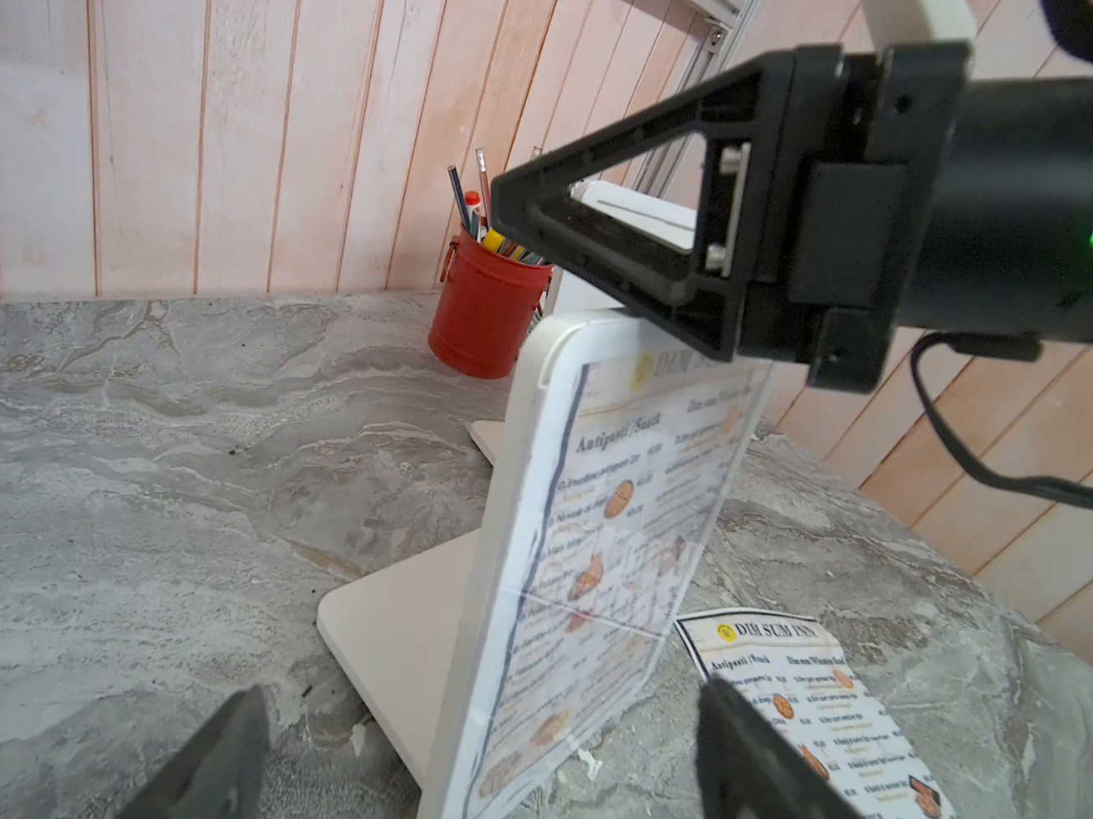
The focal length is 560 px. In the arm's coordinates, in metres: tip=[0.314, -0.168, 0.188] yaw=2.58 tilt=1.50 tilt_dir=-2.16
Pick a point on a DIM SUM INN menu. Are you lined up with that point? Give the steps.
DIM SUM INN menu: at (603, 570)
Going straight down, the gripper lands: below the picture
Gap right in the picture ≈ 0.063 m
Gap up in the picture ≈ 0.087 m
Picture right, in the arm's axes = (cos(yaw), sin(yaw)) = (cos(2.58), sin(2.58)) = (-0.846, 0.533)
Picture up, in the arm's axes = (-sin(yaw), cos(yaw)) = (-0.533, -0.846)
Move = gap right · picture right + gap up · picture up = 0.063 · (-0.846, 0.533) + 0.087 · (-0.533, -0.846) = (-0.100, -0.040) m
New position = tip + move = (0.314, -0.168) + (-0.100, -0.040) = (0.214, -0.208) m
Length of the move = √((-0.100)² + (-0.040)²) = 0.108 m
Lined up (within 0.02 m)? 0.108 ≥ 0.02, so no
